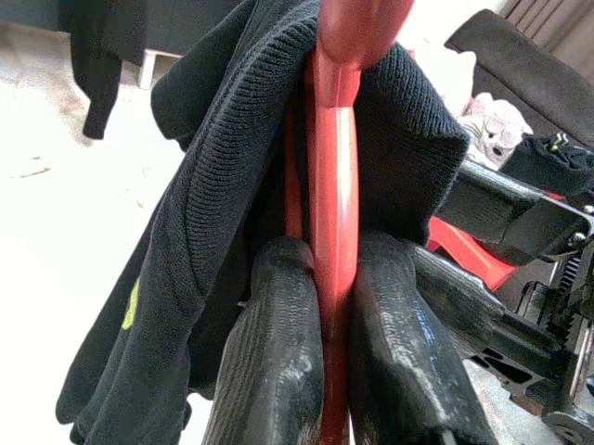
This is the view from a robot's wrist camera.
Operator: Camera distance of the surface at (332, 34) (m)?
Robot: 0.062 m.
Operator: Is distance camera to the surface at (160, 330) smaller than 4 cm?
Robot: No.
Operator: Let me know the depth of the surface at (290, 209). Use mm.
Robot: 97 mm.
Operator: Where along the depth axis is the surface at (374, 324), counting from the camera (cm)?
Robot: 6.2 cm.
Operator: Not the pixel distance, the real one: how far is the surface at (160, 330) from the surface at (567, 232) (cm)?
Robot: 13.6 cm.
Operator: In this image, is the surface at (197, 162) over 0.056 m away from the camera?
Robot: Yes.
